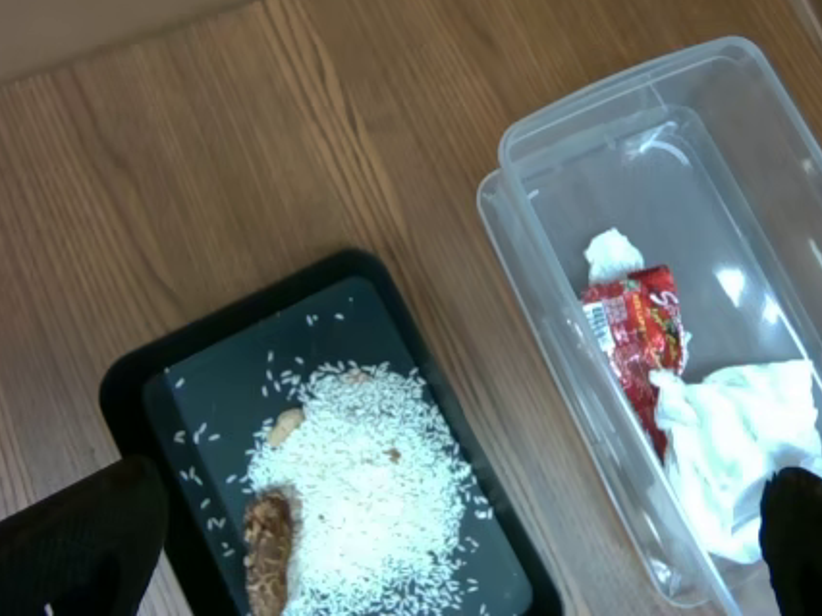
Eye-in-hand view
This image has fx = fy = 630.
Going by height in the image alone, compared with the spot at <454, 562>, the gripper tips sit higher.
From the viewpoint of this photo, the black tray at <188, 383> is 403 mm away.
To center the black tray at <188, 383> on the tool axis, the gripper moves 181 mm to the left and 170 mm down.
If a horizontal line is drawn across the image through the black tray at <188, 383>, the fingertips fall below it.
